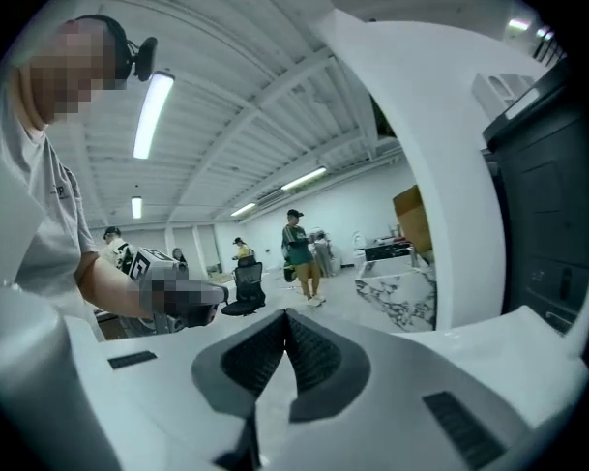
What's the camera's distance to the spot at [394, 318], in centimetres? 72.0
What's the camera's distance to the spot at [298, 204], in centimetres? 479.0
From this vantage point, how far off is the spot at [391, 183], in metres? 3.284
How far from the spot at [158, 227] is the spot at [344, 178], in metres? 5.738
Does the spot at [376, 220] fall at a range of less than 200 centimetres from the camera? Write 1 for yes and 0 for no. 0
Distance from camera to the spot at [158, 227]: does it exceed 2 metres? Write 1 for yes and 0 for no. 1
